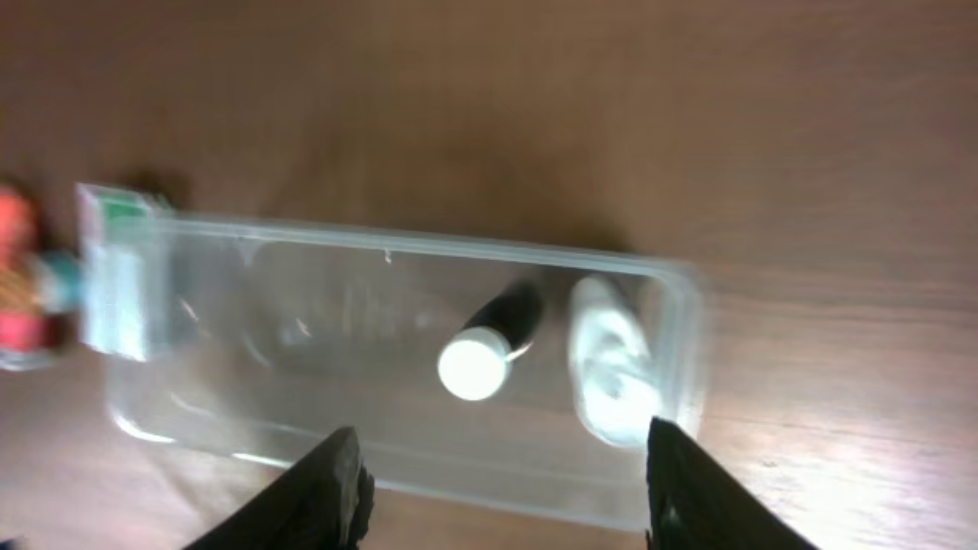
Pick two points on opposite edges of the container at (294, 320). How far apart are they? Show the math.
Real span ~ 42.6 cm
Edges: (117, 328), (701, 401)
Apparent span = sqrt((701 - 117)**2 + (401 - 328)**2) = 589 px
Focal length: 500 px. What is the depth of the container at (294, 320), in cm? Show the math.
Distance = focal length * real span / apparent span = 500 * 42.6 / 589 = 36.2 cm
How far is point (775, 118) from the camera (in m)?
0.288
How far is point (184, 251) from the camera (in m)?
0.384
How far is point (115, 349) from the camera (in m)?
0.379
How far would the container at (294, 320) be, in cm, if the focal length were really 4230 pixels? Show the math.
Distance = focal length * real span / apparent span = 4230 * 42.6 / 589 = 305.9 cm
